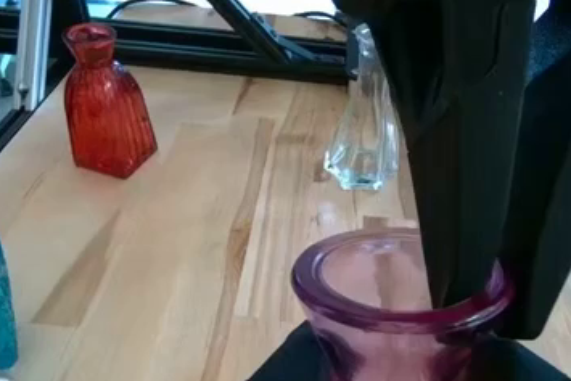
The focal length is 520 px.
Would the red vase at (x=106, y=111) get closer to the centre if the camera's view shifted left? Yes.
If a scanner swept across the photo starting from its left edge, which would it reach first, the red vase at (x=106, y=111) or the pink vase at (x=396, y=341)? The red vase.
